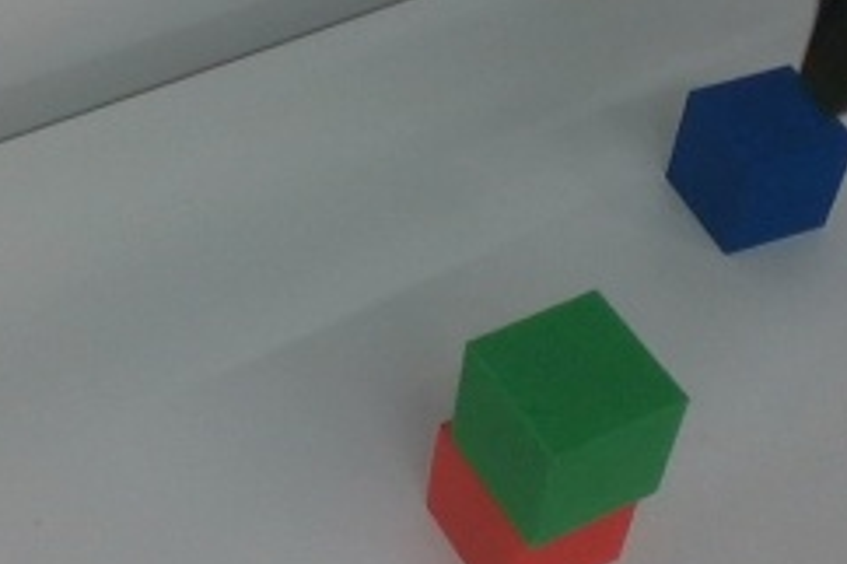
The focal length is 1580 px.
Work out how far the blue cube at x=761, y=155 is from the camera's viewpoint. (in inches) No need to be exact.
25 in
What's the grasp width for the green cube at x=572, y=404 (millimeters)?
67 mm
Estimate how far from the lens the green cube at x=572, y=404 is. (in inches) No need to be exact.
19 in
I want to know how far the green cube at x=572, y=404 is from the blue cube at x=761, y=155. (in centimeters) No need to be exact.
20 cm
